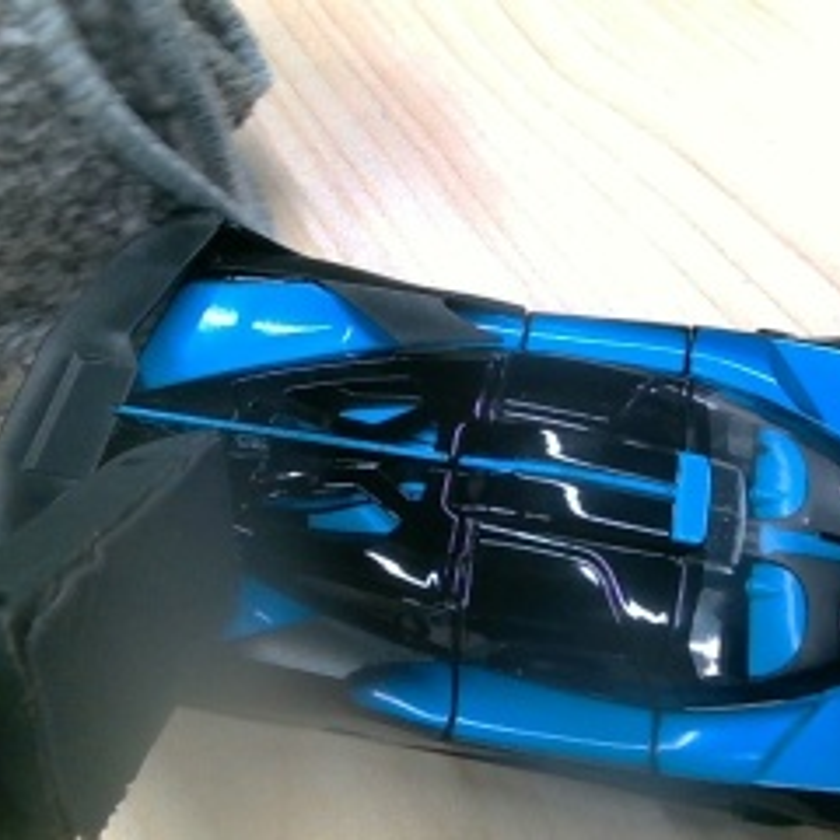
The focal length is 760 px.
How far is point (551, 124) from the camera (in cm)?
16.7
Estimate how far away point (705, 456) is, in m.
0.095
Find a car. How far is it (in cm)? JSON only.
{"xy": [582, 516], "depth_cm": 9.1}
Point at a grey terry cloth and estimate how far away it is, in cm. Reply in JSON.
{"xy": [1, 131], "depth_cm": 10.6}
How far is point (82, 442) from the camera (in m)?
0.101
